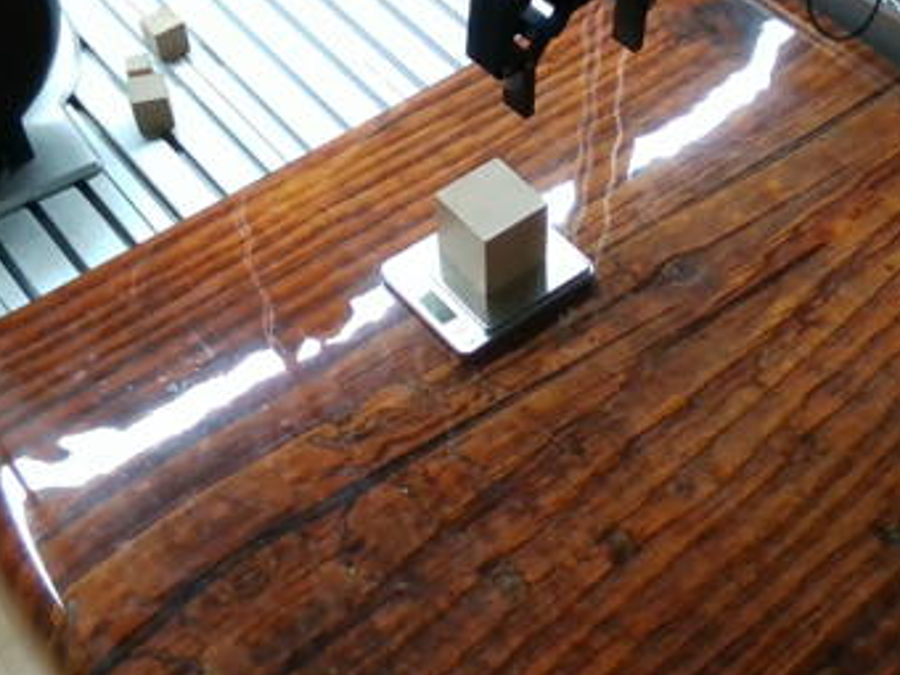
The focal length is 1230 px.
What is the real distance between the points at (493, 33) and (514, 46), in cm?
2.7
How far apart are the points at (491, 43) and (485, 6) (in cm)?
2.0
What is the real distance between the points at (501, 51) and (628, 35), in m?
0.124
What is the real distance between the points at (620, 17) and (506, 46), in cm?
11.9
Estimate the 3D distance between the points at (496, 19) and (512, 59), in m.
0.038
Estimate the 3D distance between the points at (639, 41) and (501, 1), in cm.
13.9
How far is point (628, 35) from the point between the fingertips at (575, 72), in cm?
4.3
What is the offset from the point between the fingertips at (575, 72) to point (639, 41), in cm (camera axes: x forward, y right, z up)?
0.7, 3.9, 2.1
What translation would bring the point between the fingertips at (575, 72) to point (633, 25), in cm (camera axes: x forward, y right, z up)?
0.3, 3.5, 3.0
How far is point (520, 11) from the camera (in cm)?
67.7
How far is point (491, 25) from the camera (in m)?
0.651
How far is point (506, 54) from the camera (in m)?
0.665
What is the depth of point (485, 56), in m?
0.669
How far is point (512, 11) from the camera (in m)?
0.646
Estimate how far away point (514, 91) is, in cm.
70.1
